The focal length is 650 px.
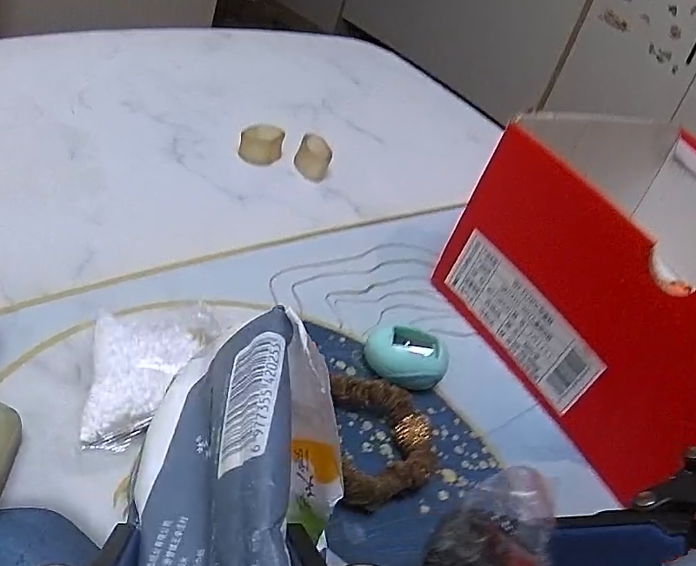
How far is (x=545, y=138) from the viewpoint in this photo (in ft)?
1.142

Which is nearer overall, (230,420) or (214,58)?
(230,420)

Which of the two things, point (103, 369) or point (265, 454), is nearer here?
point (265, 454)

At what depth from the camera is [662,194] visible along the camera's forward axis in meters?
0.518

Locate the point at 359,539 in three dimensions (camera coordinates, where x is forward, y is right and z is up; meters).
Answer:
(0.235, 0.007, -0.096)

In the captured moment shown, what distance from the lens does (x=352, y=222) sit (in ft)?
1.296

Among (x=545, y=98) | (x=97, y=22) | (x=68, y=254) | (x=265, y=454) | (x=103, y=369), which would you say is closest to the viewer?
(x=265, y=454)

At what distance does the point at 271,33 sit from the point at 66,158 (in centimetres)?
32.1

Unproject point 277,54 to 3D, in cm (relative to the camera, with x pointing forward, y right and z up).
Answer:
(57.0, -5.6, 20.9)

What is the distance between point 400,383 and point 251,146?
0.622 feet

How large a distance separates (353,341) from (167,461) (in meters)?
0.187

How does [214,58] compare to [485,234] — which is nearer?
[485,234]

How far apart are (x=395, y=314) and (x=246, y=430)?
220mm

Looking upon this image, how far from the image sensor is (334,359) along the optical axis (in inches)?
11.94

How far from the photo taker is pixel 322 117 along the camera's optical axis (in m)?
0.494

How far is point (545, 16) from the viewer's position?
6.619 ft

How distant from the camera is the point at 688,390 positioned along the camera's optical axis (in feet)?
0.870

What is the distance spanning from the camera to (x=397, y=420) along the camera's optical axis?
277 mm

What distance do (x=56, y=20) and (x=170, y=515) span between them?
125.4 cm

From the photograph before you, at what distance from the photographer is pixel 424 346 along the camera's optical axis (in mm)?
306

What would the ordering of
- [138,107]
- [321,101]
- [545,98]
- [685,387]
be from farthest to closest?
[545,98]
[321,101]
[138,107]
[685,387]

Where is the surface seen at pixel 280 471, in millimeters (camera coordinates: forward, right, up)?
(122, -13, -36)

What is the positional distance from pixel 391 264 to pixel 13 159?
8.93 inches
